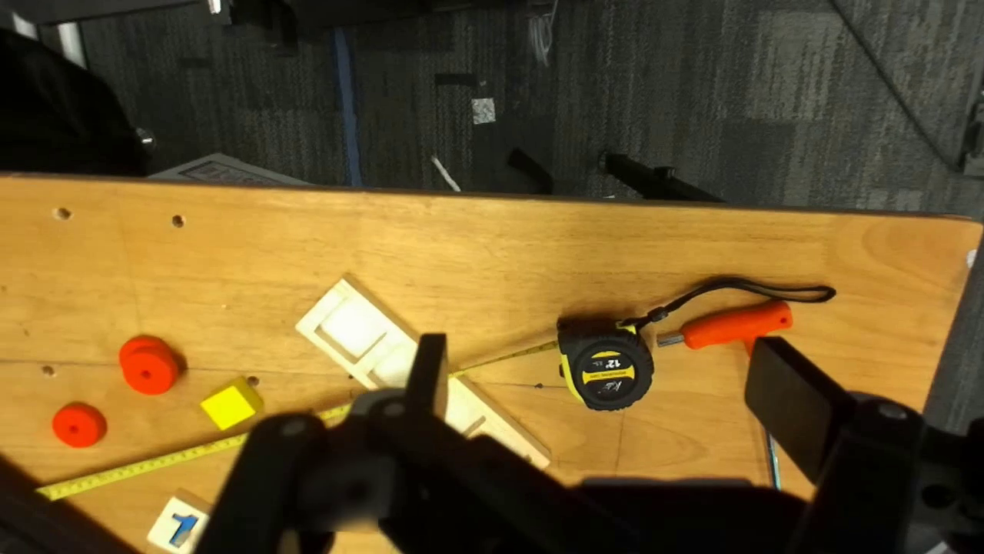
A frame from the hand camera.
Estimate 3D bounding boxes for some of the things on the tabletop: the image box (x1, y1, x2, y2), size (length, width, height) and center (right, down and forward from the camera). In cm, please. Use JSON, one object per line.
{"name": "red round knob", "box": [119, 335, 178, 395], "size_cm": [4.3, 3.5, 2.1], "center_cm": [-25.1, 6.3, 42.2]}

